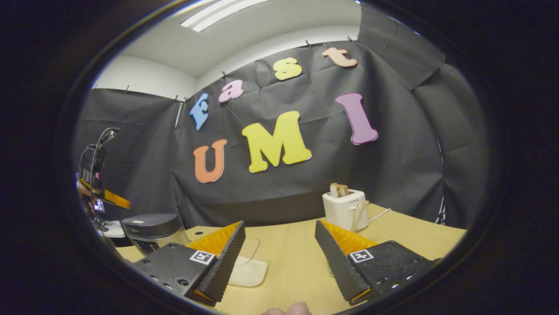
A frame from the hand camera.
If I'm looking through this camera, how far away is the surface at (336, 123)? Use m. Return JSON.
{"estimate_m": 0.661}
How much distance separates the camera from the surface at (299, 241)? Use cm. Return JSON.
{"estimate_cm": 50.4}
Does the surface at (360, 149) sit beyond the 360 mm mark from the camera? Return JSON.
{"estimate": true}
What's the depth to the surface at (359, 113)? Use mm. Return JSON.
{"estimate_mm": 614}
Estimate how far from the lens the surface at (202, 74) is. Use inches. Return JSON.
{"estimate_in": 61.9}
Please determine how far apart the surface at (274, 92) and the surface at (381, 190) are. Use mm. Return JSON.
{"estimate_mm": 917}
